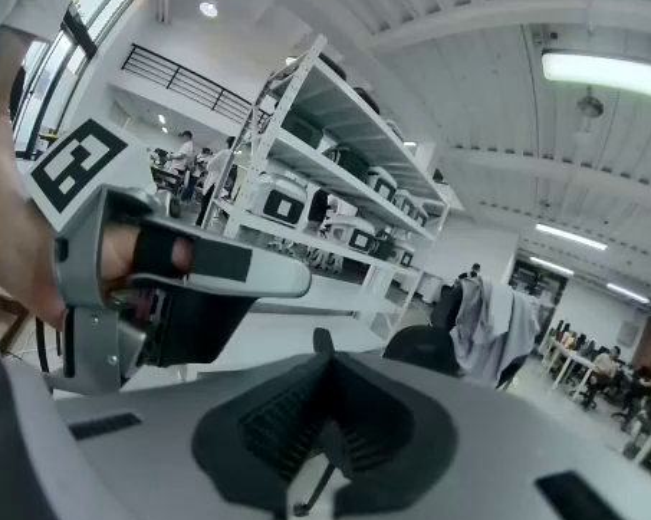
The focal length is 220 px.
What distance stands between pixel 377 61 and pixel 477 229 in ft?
16.182

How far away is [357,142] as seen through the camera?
1626 mm

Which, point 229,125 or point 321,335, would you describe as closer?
point 321,335

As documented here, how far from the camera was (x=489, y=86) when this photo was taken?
1.347 meters

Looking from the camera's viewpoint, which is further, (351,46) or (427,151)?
(427,151)

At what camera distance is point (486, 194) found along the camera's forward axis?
3486 mm

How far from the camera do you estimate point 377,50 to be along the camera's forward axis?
1.385 metres

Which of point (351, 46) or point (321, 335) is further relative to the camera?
point (351, 46)

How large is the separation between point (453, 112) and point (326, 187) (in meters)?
1.860

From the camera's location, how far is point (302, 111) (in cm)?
104.9

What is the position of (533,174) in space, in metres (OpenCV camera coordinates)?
(2.647, -1.039, 1.956)

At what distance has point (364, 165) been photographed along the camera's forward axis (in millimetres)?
1406

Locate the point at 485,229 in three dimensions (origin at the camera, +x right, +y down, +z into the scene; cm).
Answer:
(406.9, -73.2, 472.2)

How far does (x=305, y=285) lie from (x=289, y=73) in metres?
1.459

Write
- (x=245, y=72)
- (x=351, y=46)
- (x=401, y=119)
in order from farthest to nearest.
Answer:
(x=245, y=72) → (x=401, y=119) → (x=351, y=46)

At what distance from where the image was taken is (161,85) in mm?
4240

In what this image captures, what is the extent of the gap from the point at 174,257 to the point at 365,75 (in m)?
2.520

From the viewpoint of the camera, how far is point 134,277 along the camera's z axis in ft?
0.337

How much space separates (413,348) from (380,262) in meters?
1.416

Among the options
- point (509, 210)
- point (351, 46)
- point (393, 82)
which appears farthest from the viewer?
point (509, 210)

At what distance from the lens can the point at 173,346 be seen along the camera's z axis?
0.142 meters

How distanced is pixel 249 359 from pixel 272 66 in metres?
7.110

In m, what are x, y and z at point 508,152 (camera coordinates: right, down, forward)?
(2.380, -1.360, 2.097)
